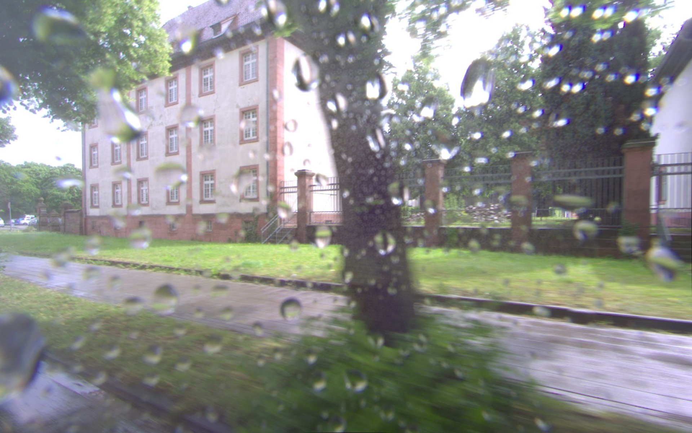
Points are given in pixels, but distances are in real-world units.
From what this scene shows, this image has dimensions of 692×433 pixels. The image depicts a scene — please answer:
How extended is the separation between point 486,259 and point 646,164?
620 cm

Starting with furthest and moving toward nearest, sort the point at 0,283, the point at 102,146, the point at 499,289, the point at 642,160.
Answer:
the point at 102,146
the point at 642,160
the point at 0,283
the point at 499,289

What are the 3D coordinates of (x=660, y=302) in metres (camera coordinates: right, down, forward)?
(4.52, 1.10, 5.09)

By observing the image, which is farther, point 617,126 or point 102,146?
point 102,146

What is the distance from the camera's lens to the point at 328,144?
2608 millimetres

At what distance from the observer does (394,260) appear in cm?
239

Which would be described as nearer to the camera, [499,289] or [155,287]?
[499,289]

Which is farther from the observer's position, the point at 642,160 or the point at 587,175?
the point at 587,175

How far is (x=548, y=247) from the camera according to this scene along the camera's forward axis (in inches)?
501

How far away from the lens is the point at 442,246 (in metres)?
14.7

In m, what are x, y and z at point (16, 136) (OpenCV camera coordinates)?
(-17.64, -4.41, 18.89)

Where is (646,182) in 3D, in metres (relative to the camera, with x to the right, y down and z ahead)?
(9.52, -1.24, 11.24)

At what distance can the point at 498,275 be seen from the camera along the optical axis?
284 inches

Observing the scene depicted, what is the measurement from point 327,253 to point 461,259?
168 inches

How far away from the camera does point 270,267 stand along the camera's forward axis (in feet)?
29.6

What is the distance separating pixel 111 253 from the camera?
12859mm

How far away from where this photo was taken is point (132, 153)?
27.4 meters

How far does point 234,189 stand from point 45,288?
14.5m

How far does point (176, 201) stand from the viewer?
80.4 feet

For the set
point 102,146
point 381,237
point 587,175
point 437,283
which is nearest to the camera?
point 381,237

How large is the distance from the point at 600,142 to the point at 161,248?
1694 centimetres

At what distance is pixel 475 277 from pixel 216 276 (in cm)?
601

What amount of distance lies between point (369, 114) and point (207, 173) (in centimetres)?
2244
